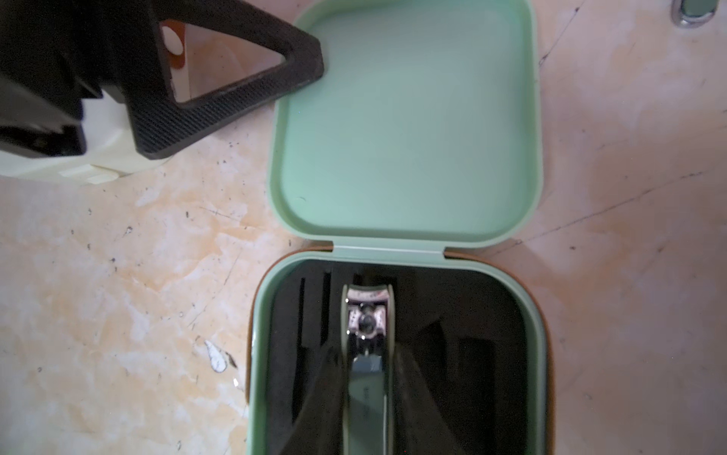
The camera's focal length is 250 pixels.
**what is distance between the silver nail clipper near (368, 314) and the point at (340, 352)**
Around 1.6 centimeters, point to point.

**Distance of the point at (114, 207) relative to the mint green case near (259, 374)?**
Roughly 12.6 centimeters in a straight line.

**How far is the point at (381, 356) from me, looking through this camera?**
The depth is 9.5 centimeters.

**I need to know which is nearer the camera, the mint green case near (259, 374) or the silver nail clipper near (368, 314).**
The silver nail clipper is closer.

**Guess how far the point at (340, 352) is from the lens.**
Its depth is about 9.5 centimeters.

